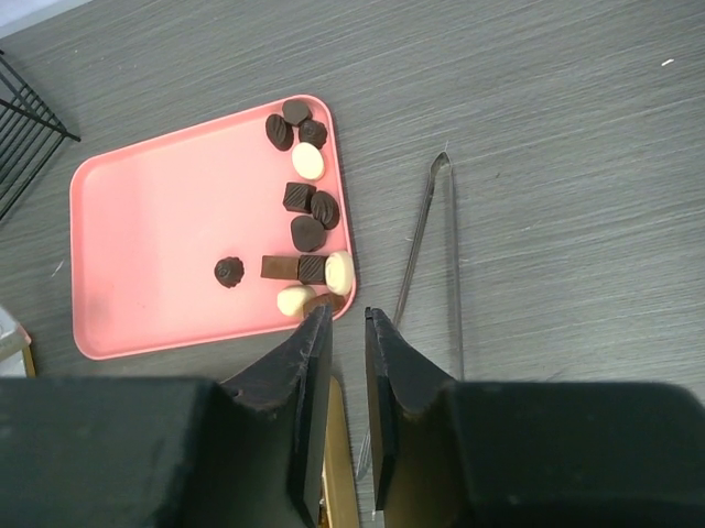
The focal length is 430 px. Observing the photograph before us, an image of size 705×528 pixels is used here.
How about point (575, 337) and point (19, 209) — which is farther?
point (19, 209)

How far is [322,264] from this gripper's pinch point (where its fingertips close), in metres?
0.231

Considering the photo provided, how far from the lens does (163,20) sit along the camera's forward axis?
0.490 meters

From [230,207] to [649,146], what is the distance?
36.9cm

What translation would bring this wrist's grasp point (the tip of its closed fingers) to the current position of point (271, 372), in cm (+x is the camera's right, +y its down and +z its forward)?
(-1.3, 0.4, -6.4)

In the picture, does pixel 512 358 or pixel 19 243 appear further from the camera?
pixel 19 243

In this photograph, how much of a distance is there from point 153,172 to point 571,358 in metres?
0.437

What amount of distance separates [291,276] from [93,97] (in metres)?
0.344

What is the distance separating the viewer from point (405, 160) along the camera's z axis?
0.390 meters

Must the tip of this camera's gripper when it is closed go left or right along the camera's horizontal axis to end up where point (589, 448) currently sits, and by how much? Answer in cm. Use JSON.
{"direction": "right", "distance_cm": 2.0}

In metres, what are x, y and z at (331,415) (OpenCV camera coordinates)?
(-0.018, 0.120, 0.339)

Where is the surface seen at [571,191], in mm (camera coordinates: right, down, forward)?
(177, -58, 350)

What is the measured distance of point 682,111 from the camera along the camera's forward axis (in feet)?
1.106

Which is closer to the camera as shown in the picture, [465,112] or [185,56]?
[465,112]

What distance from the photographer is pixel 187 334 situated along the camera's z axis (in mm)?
419

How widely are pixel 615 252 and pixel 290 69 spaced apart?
34.3 cm

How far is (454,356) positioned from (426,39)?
0.958ft

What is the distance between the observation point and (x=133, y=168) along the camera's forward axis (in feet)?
1.526

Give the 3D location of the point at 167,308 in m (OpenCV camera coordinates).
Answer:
(-0.186, 0.045, 0.429)

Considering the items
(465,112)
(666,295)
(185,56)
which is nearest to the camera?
(666,295)

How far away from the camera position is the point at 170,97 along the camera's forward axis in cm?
47.1

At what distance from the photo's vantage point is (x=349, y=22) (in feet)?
1.398

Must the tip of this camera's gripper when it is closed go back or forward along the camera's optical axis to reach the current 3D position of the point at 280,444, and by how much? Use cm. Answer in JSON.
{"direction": "back", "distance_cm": 9.8}

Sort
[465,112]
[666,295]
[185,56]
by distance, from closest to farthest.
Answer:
1. [666,295]
2. [465,112]
3. [185,56]

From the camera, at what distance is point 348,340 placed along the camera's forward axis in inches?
14.94

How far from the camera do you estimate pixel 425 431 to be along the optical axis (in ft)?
0.144

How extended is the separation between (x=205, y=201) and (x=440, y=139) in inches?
9.36
